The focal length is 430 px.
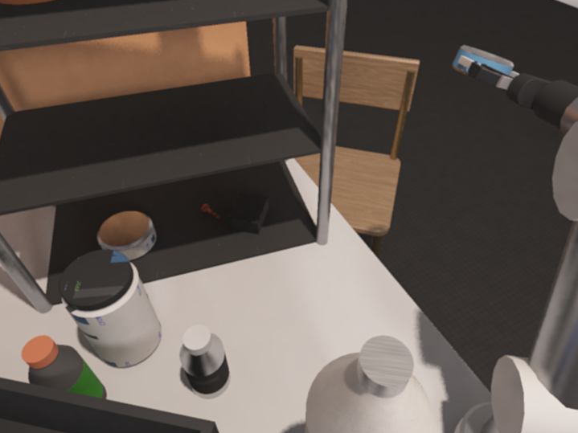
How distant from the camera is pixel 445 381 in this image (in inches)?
21.35

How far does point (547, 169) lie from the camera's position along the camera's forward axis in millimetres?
2292

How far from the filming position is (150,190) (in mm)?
795

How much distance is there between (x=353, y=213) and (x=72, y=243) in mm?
927

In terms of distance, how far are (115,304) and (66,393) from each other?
9.7cm

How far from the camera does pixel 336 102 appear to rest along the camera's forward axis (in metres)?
0.51

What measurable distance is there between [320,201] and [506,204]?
180.3 cm

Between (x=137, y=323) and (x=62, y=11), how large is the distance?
0.35 metres

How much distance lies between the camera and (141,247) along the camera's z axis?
669 mm

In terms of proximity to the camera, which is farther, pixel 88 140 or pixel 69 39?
pixel 88 140

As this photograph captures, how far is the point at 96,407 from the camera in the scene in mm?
409

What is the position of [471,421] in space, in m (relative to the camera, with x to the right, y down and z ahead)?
(0.204, 0.229, 0.475)

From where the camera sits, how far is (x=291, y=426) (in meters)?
0.51

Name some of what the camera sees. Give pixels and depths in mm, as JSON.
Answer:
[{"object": "jar", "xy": [111, 307], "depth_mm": 474}, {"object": "bottle", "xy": [204, 362], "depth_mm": 475}, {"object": "can", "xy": [128, 234], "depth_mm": 672}]

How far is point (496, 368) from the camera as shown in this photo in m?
0.41

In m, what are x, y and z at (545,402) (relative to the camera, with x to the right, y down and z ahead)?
(0.208, 0.150, 0.343)

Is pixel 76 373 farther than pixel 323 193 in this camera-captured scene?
No

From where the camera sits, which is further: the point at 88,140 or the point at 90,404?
the point at 88,140
